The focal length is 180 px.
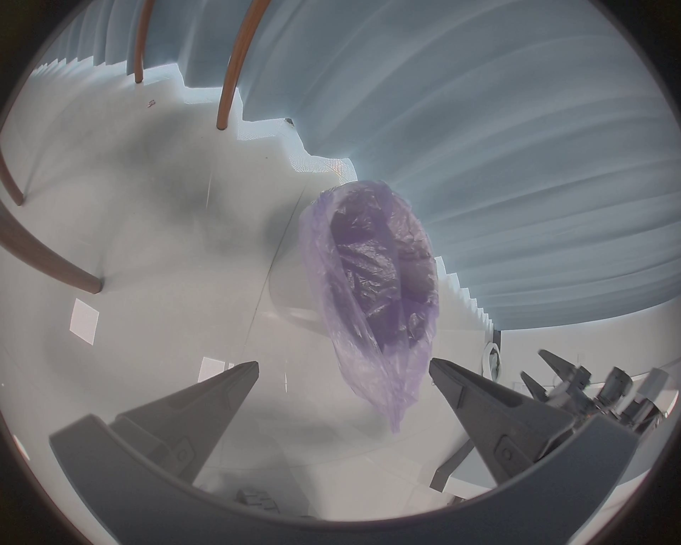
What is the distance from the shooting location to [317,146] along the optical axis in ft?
1.284

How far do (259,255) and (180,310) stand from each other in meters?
0.182

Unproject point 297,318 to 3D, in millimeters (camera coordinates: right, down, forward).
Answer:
(-89, 98, 386)

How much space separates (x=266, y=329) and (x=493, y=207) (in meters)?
0.682

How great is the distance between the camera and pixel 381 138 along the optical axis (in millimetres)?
404

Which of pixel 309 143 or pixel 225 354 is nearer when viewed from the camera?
pixel 225 354

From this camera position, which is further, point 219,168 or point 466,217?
point 466,217

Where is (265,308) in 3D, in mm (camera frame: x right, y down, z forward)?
(-147, 72, 348)

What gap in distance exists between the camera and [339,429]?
398 millimetres

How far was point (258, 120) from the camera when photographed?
0.346m

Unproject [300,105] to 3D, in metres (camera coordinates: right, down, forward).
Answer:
(-0.096, -0.416, 0.357)

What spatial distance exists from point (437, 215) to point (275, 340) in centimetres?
56.0

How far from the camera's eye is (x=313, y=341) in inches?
15.87

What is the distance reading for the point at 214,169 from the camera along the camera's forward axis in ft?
1.037

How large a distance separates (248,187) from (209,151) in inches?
5.03

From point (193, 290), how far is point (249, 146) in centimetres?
35.5

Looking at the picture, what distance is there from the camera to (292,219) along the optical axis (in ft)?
1.356

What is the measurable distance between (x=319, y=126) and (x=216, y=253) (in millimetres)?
351

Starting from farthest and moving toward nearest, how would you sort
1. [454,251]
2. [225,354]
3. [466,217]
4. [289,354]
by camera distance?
[454,251] > [466,217] > [289,354] > [225,354]

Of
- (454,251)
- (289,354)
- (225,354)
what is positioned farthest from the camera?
(454,251)

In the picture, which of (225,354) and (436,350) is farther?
(436,350)

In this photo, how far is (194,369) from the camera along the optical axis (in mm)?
252

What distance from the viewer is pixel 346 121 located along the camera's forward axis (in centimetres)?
32.4
